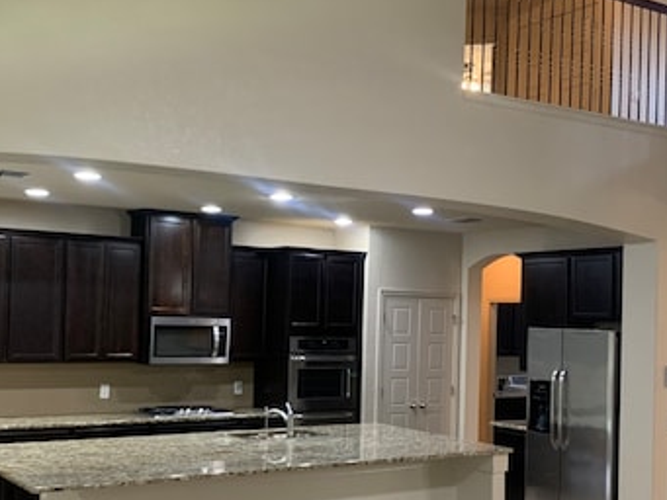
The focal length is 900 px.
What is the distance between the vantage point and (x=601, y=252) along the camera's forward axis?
7.13 m

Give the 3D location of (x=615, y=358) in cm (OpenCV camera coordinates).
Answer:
(212, 82, 677)

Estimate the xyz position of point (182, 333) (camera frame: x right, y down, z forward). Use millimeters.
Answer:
(-1329, 737, 7964)

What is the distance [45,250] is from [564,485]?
4627 millimetres

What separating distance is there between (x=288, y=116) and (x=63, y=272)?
3474mm

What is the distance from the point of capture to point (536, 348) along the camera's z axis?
291 inches

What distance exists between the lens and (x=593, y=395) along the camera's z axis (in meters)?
6.87

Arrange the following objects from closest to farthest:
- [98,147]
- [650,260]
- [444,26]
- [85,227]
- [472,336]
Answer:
[98,147]
[444,26]
[650,260]
[85,227]
[472,336]

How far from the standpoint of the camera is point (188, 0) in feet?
15.1

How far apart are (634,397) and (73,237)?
4.66 metres

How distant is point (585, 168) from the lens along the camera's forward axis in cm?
624

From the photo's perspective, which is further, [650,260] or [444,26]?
[650,260]

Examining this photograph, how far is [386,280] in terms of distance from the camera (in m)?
9.05

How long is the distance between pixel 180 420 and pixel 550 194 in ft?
12.0

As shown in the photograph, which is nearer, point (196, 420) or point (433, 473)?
point (433, 473)

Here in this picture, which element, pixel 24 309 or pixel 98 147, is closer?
pixel 98 147

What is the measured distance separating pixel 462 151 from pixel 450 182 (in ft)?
0.73

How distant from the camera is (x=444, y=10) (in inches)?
220

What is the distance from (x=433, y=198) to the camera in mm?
5476

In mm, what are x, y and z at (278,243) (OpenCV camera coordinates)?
(-542, -63, 8995)

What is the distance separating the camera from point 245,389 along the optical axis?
8808 millimetres

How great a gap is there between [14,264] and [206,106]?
3497 millimetres

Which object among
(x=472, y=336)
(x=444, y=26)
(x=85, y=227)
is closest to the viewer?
(x=444, y=26)
